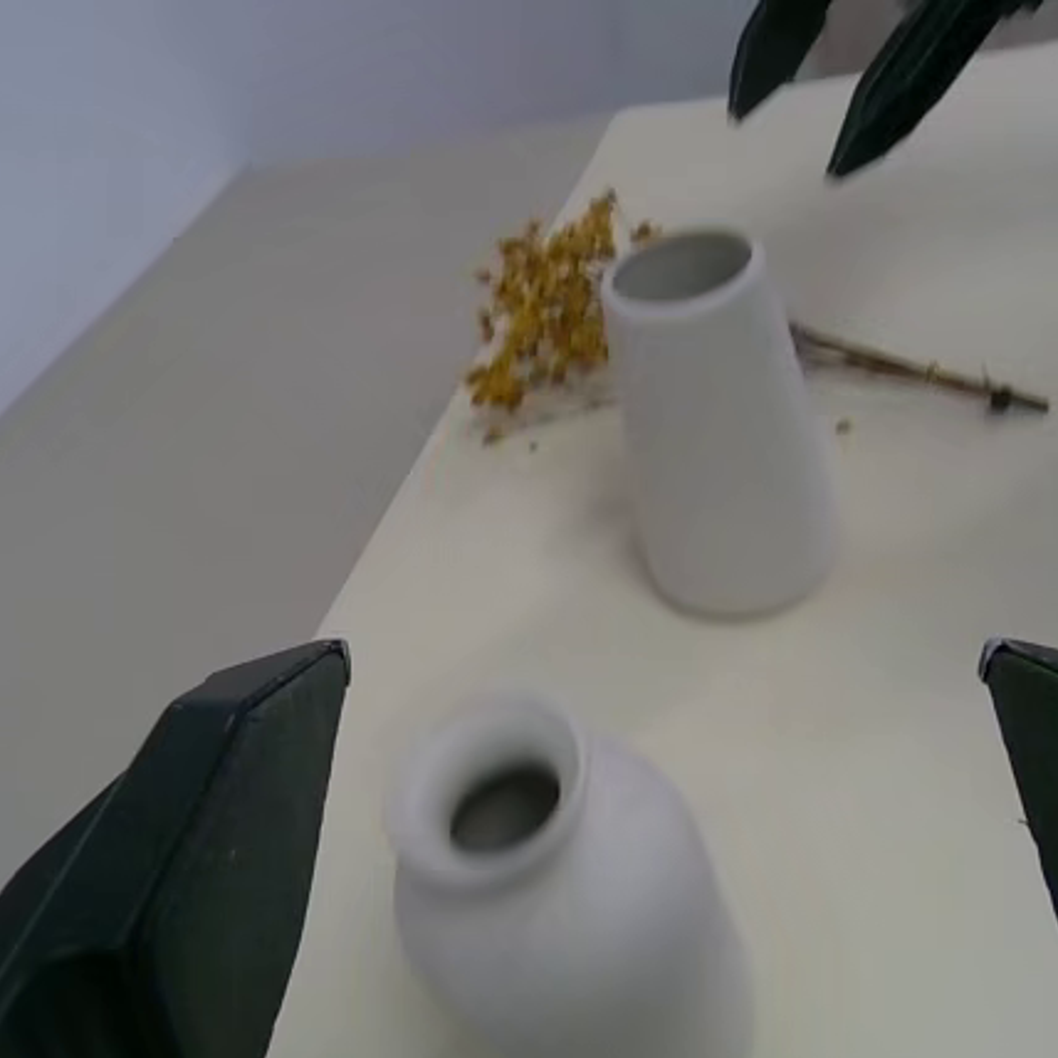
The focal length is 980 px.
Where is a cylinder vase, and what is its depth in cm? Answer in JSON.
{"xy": [720, 421], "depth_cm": 32.7}
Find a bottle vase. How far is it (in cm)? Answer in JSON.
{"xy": [557, 915], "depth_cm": 19.6}
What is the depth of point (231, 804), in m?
0.07
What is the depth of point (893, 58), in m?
0.30
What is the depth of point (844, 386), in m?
0.44
